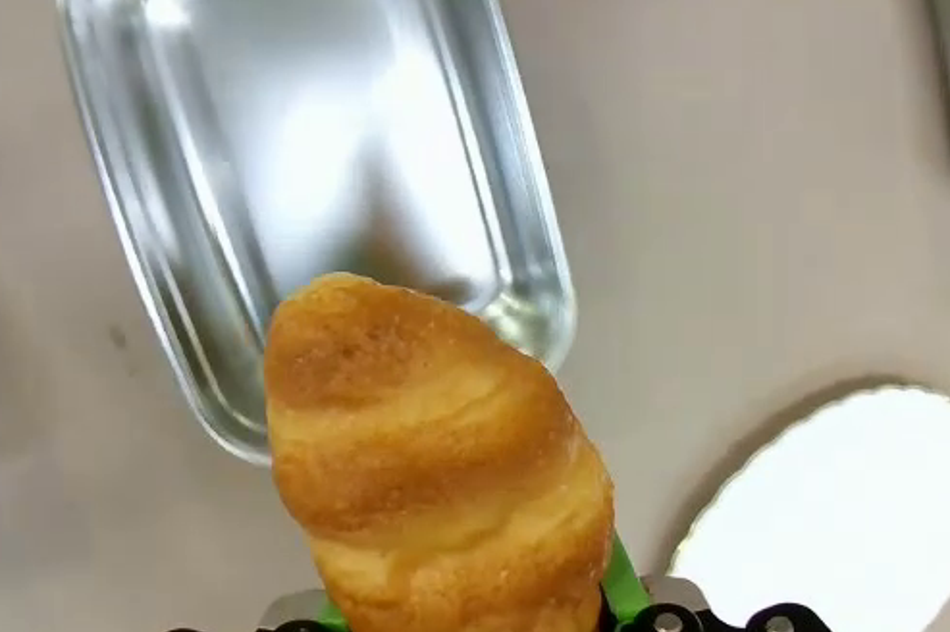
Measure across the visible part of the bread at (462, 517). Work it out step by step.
Actual size ≈ 4.8 cm
Endpoints: (322, 575), (600, 461)
Apparent size = sqrt((600 - 322)^2 + (575 - 461)^2) = 300 px
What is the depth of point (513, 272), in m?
0.265
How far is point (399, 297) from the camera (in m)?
0.100
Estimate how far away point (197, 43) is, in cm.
22.6
